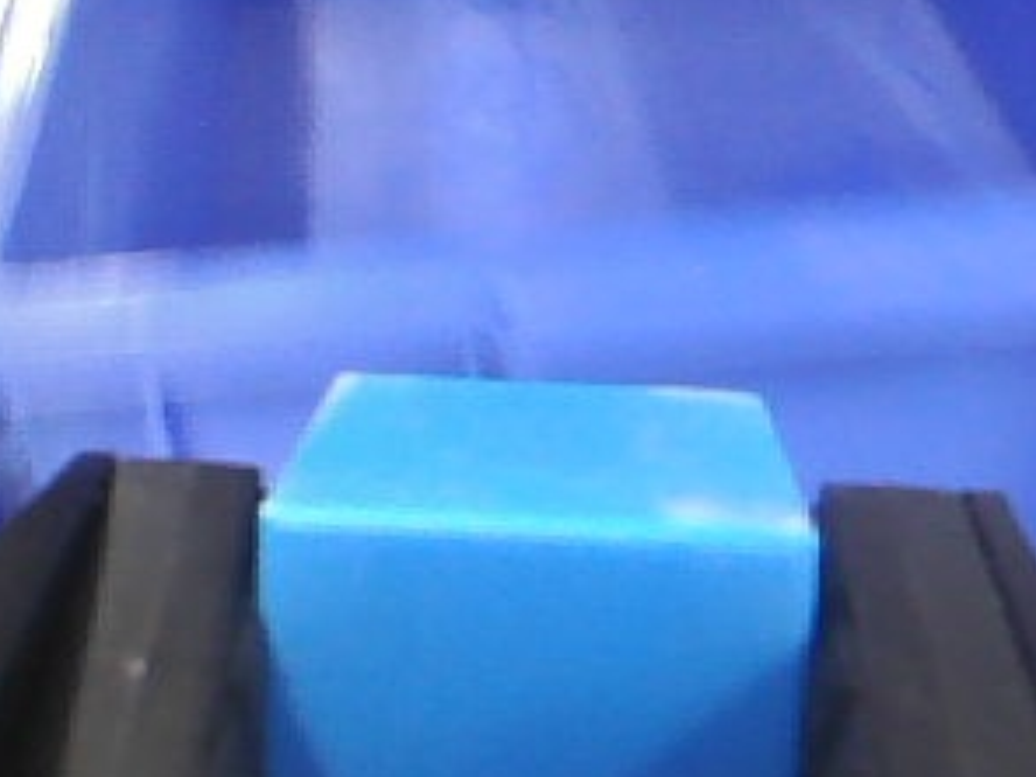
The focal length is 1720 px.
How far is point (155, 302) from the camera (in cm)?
32.4
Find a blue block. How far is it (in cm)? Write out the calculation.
Location: (540, 593)
Opposite edges: (272, 694), (800, 719)
Apparent size = sqrt((800 - 272)^2 + (719 - 694)^2) = 529 px
True size ≈ 3.2 cm
Distance from the camera = focal length * true size / apparent size = 1720 * 3.2 / 529 = 10.4 cm
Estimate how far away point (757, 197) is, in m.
0.640
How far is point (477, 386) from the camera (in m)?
0.122
